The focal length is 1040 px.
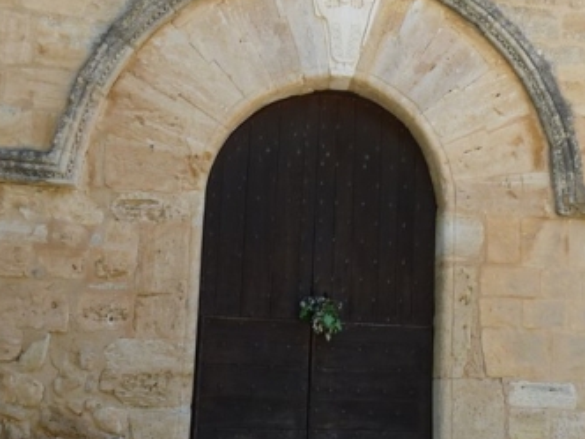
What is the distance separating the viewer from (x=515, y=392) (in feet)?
16.3

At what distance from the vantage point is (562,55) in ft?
17.3

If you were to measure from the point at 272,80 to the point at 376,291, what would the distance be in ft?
3.81

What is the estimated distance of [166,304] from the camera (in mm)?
4909

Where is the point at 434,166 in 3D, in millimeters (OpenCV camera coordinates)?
(714, -266, 5202)

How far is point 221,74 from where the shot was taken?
513 centimetres

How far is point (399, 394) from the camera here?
5.12 meters

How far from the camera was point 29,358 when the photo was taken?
4.82m

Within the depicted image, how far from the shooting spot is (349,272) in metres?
5.19

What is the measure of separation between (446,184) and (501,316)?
0.71 metres

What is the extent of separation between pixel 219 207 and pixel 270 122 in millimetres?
507

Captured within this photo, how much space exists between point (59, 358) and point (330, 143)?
1.67m

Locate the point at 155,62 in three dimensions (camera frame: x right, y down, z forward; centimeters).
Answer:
(-65, -75, 510)

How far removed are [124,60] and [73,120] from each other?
0.38 metres

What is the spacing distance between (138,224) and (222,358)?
0.76m

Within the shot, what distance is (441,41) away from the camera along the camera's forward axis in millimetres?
5230

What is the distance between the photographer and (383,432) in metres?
5.09

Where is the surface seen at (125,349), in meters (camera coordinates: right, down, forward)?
(-0.76, 0.60, 4.86)
